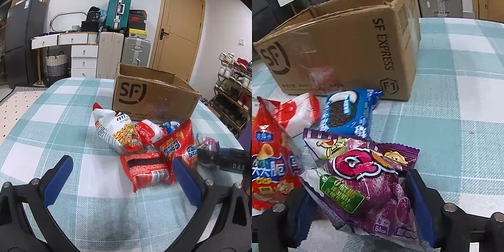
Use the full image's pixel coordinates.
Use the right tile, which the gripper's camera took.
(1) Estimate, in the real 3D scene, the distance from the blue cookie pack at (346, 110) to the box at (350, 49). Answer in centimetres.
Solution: 6.7
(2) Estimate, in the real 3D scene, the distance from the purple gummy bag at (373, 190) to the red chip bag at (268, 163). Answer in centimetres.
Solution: 9.2
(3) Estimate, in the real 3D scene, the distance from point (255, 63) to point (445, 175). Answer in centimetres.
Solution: 321.9
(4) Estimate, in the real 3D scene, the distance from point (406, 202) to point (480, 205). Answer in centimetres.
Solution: 7.9
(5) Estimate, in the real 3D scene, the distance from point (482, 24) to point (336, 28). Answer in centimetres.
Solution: 41.5
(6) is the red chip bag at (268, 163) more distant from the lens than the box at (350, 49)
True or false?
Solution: False
